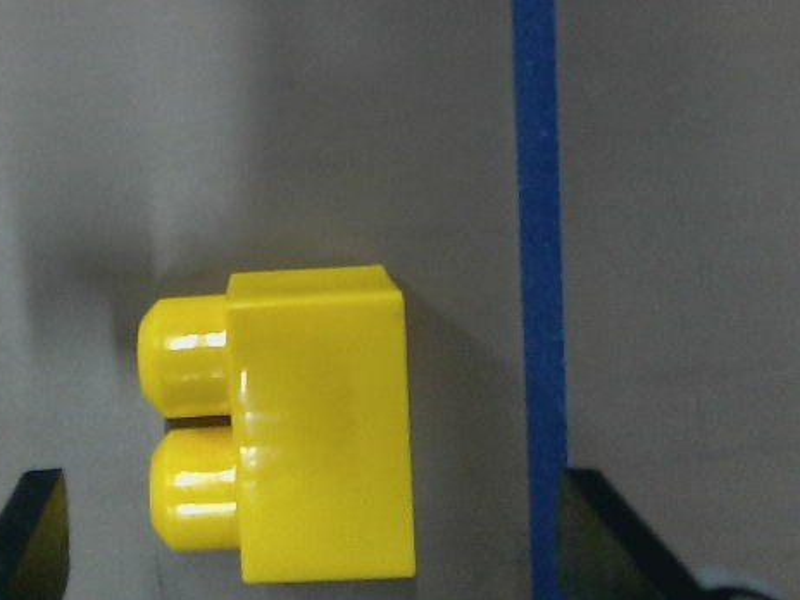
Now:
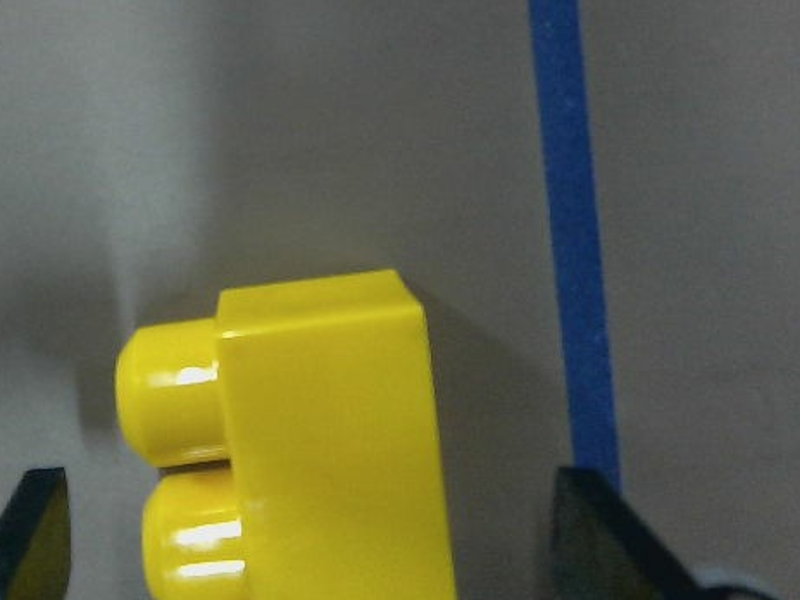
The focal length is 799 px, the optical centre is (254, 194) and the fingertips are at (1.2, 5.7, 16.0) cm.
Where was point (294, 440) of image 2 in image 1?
[286, 403]
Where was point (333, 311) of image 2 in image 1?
[327, 294]
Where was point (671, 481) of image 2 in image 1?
[613, 470]
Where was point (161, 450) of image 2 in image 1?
[171, 404]
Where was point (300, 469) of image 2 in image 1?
[289, 429]
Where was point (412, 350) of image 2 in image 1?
[392, 335]
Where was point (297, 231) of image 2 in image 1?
[301, 227]
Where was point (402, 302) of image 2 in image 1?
[387, 292]
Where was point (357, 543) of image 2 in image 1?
[333, 499]
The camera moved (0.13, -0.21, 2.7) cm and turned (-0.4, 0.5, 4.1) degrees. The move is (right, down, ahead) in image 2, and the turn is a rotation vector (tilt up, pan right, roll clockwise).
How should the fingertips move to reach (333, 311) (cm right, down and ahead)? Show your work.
In image 1: (327, 294)
Lens distortion: small
Corrected for the turn = (327, 294) rotated by (0.4, -0.5, -4.1) degrees = (327, 283)
Disparity in y = 283 - 311 = -28 px
Pixels from centre = 283 - 194 = 89 px
Depth = (focal length · move down - pixels from centre · move ahead) / disparity = (799 · (-0.21) - 89 · 2.7) / (-28) = (-167.79 - 240.3) / (-28) = -408.09 / (-28) = 14.6 cm
Right of the camera = (x - centre x) · depth / focal length = (333 - 254) · 14.6 / 799 = 1.4 cm
Down from the camera = (y - centre y) · depth / focal length = (311 - 194) · 14.6 / 799 = 2.1 cm
From the fingertips = (right, down, depth) - fingertips = (1.4, 2.1, 14.6) - (1.2, 5.7, 16.0) = (0.2, -3.6, -1.4) cm
Between the fingers? no
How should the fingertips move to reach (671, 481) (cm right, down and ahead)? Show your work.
In image 1: (613, 470)
Lens distortion: small
Corrected for the turn = (613, 470) rotated by (0.4, -0.5, -4.1) degrees = (622, 437)
Disparity in x = 622 - 671 = -49 px
Pixels from centre = 622 - 254 = 368 px
Depth = (focal length · move right - pixels from centre · move ahead) / disparity = (799 · 0.13 - 368 · 2.7) / (-49) = (103.87 - 993.6) / (-49) = -889.73 / (-49) = 18.2 cm
Right of the camera = (x - centre x) · depth / focal length = (671 - 254) · 18.2 / 799 = 9.5 cm
Down from the camera = (y - centre y) · depth / focal length = (481 - 194) · 18.2 / 799 = 6.5 cm
From the fingertips = (right, down, depth) - fingertips = (9.5, 6.5, 18.2) - (1.2, 5.7, 16.0) = (8.3, 0.8, 2.2) cm
Between the fingers? no
